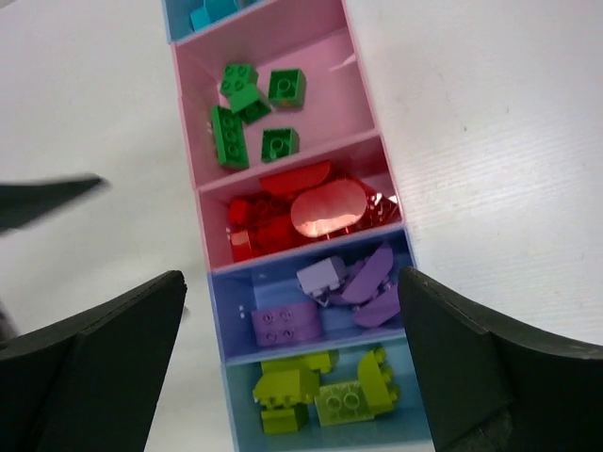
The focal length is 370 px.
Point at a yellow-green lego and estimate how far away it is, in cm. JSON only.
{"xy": [382, 395], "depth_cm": 29.6}
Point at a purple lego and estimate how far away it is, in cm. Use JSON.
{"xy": [292, 324], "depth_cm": 31.9}
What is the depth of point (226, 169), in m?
0.38
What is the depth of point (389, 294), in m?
0.30
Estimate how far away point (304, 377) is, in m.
0.31
